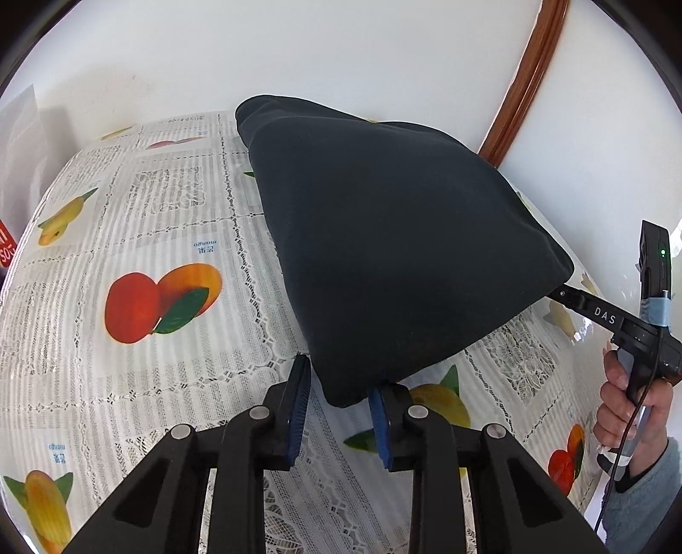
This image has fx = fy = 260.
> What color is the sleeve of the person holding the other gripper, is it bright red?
No, the sleeve is a grayish blue.
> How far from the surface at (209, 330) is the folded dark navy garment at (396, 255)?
about 0.108 metres
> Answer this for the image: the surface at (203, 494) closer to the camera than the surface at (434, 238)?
yes
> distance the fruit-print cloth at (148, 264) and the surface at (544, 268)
about 0.306 metres
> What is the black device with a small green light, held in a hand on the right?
It is a hand-held gripper.
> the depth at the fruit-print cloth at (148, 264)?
about 0.145 metres
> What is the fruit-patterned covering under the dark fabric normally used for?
Covering and protecting a table
